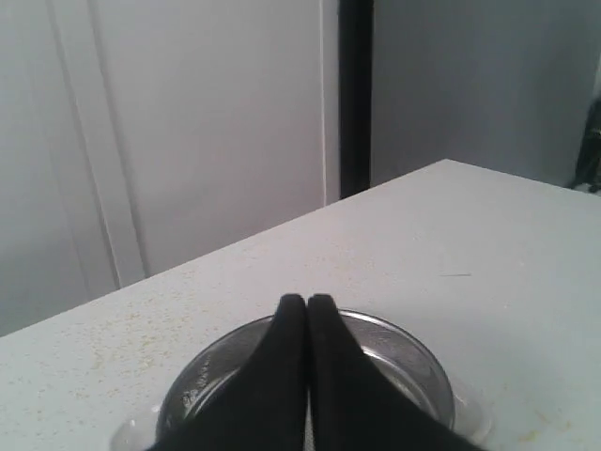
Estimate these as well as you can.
Can you measure point (221, 419) to point (501, 304)? In millimeters, please.
Answer:
roughly 491mm
Looking at this photo, what's the depth of point (221, 419)? In millimeters, please.
Answer:
About 66mm.
Of point (298, 274) and point (534, 168), is the latter farther from the camera? (Y/N)
Answer:
Y.
How much extra depth does point (202, 183) have over point (236, 252)? In millimeters, please.
Answer:
Roughly 448mm farther from the camera.
Which one is closer to the lens, point (501, 304) or point (169, 220), in this image?
Answer:
Looks like point (501, 304).
What is the Euclidean distance between point (236, 252) and point (298, 274)? In millimeters, please.
Answer:
Roughly 117mm.
